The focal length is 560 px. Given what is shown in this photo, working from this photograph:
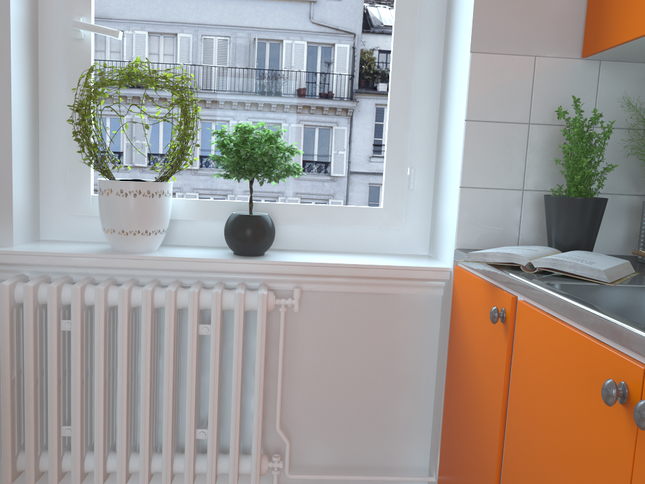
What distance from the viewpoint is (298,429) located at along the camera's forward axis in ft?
5.71

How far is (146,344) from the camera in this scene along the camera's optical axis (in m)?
1.55

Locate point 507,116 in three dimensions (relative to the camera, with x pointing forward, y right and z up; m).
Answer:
(1.57, 0.57, 0.34)

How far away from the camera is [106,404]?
5.26 ft

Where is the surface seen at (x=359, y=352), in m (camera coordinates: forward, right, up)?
(1.72, 0.17, -0.36)

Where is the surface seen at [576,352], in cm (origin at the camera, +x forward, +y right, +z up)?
(95, 46, -20)

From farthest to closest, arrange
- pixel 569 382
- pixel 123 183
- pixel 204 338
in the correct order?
pixel 204 338 > pixel 123 183 > pixel 569 382

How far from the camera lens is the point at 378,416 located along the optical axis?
1.75 m

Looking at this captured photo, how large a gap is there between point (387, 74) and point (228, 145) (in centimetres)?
58

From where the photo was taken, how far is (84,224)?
1.81 metres

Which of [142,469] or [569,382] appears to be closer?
[569,382]

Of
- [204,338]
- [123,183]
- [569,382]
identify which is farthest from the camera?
[204,338]

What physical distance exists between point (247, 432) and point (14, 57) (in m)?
1.30

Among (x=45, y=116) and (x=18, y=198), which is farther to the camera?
(x=45, y=116)

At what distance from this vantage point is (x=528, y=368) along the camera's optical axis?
1.12 meters

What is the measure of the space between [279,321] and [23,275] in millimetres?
755

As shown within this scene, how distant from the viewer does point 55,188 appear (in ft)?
5.90

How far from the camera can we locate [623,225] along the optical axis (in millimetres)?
1624

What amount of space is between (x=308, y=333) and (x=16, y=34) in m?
1.21

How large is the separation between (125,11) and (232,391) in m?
1.20

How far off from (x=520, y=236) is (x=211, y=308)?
0.91 meters

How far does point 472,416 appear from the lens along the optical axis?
1414mm

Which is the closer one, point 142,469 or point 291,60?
point 142,469
